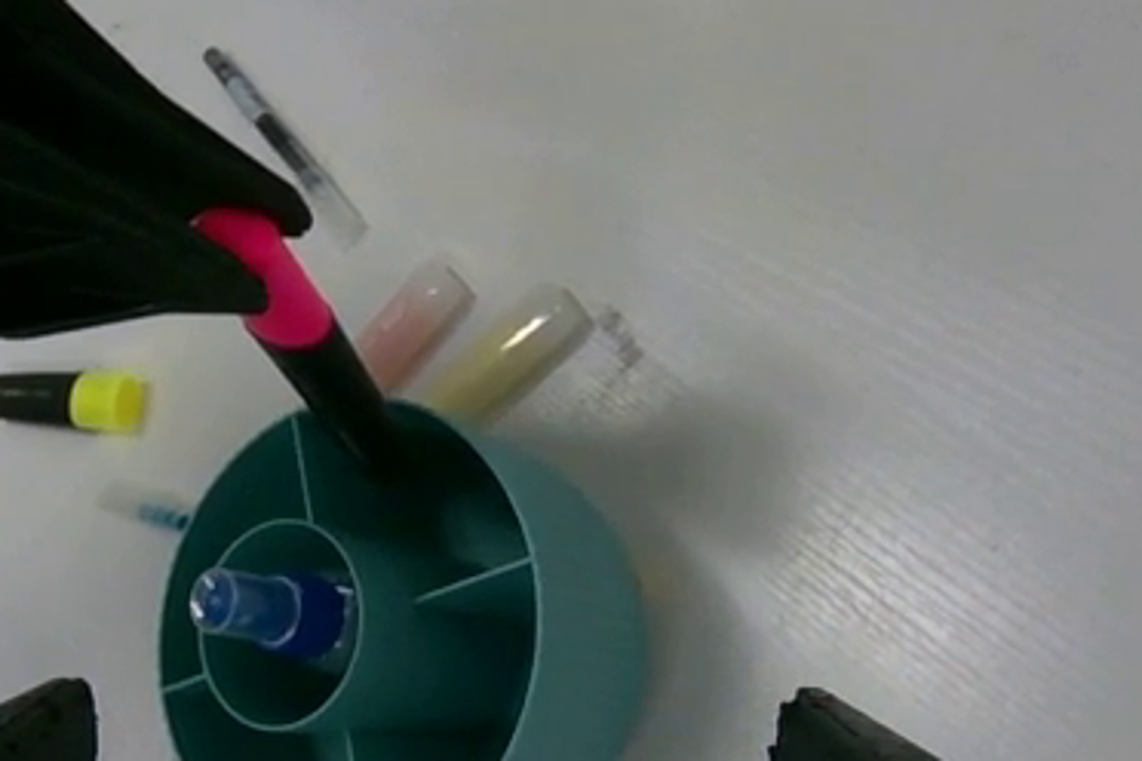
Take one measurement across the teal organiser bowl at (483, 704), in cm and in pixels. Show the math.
Physical span ≈ 16.2 cm
Edges: (161, 661), (641, 616)
Span in pixels = √((641 - 161)² + (661 - 616)²) = 482 px
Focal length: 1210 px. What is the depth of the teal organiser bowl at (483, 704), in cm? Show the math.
Distance from the camera = focal length × physical span / span in pixels = 1210 × 16.2 / 482 = 40.7 cm
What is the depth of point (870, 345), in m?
0.39
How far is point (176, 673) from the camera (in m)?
0.41
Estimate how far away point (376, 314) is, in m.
0.50
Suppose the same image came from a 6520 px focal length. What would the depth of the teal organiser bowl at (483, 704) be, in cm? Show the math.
Distance from the camera = focal length × physical span / span in pixels = 6520 × 16.2 / 482 = 219.1 cm
